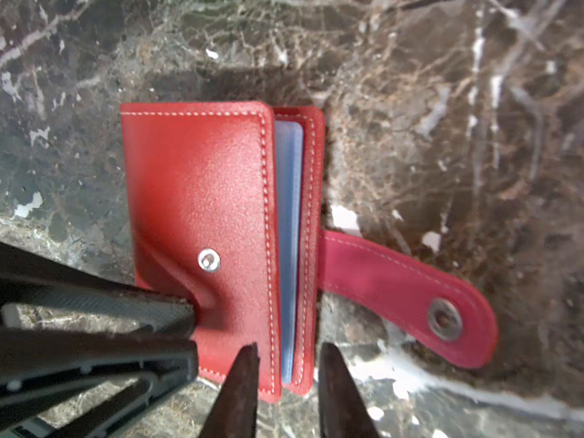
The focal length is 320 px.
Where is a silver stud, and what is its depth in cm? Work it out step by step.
Pixel: (444, 319)
Edge pixels: (445, 299), (445, 340)
Size in the image = 340 - 299 = 41 px
Real size ≈ 1.3 cm
Distance from the camera = focal length · real size / size in the image = 320 · 1.3 / 41 = 10.1 cm
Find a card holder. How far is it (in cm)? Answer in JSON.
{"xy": [199, 150], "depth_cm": 10.9}
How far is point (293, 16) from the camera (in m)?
0.115
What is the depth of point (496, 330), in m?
0.097
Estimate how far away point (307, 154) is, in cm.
11.1
